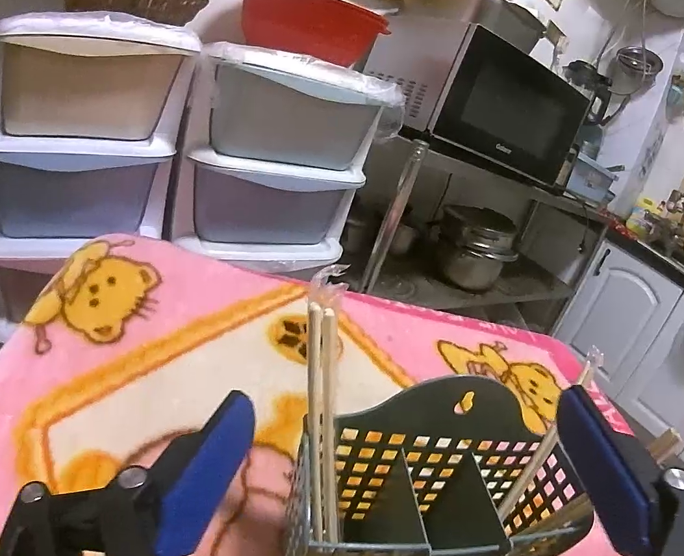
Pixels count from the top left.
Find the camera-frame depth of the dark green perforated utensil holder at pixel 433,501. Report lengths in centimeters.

24.7 cm

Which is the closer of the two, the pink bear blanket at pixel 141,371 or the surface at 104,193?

the pink bear blanket at pixel 141,371

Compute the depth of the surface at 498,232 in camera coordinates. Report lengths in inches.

39.8 in

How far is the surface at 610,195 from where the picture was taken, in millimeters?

1416 mm

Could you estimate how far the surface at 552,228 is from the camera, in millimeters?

1628 mm

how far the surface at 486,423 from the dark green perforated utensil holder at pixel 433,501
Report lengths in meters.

0.079 m

